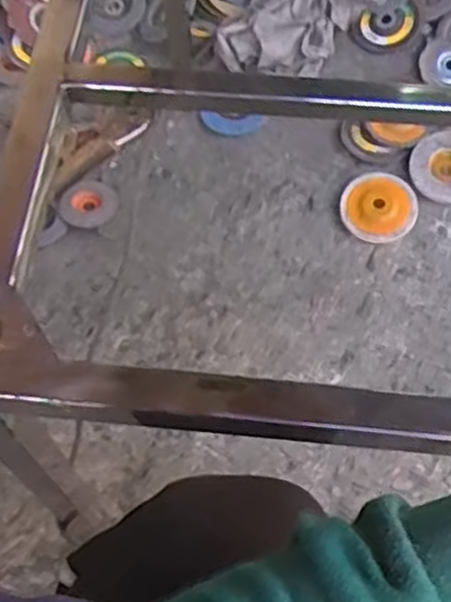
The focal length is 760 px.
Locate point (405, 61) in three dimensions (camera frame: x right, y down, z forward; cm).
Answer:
(25.4, -33.8, 107.5)

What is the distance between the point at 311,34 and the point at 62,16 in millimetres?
625

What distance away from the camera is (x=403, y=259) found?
3.090 ft

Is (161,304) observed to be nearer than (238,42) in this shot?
Yes

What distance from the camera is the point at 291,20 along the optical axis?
1048 millimetres

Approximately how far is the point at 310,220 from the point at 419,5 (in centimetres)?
37.6

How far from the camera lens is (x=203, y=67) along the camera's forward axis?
3.507 ft

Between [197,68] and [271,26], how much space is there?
114 millimetres

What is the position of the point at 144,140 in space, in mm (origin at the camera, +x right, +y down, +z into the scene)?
(-108, -215, 1048)

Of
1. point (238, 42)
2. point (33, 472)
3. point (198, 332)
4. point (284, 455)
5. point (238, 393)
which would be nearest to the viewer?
point (238, 393)

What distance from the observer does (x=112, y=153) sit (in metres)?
1.04

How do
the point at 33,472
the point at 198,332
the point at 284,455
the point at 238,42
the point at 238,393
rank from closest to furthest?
the point at 238,393, the point at 33,472, the point at 284,455, the point at 198,332, the point at 238,42

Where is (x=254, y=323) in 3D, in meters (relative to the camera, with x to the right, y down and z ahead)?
(0.035, 0.028, 0.923)

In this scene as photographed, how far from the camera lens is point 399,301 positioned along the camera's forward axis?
91.8cm

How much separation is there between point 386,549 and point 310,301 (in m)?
0.69

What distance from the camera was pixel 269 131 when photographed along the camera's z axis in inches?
41.01

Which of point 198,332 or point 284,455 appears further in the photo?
point 198,332

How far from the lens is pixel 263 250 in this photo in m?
0.97

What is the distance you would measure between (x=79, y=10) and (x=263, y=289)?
485 millimetres

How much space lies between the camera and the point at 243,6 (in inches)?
43.78

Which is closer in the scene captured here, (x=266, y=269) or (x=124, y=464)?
(x=124, y=464)

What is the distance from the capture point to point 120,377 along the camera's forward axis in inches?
16.13

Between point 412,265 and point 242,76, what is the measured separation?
0.35 m
